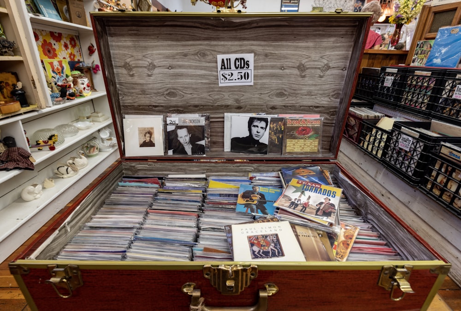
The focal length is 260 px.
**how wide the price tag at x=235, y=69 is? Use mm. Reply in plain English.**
About 100 millimetres across.

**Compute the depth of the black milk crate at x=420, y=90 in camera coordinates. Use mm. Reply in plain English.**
1253 millimetres.

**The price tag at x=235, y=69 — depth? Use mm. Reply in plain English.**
841 millimetres or so.

